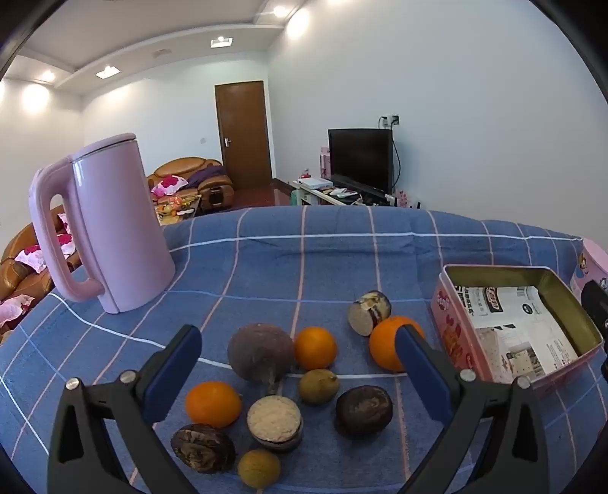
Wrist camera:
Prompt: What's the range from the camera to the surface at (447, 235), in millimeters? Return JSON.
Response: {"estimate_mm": 263}

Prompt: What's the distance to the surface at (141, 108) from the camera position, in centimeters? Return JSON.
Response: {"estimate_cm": 270}

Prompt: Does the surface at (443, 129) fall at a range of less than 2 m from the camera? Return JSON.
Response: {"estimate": true}

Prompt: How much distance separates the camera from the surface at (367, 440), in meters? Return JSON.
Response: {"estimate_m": 0.12}

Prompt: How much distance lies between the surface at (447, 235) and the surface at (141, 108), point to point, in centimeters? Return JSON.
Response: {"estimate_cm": 459}

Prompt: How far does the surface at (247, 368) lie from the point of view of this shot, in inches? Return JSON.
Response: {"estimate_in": 6}

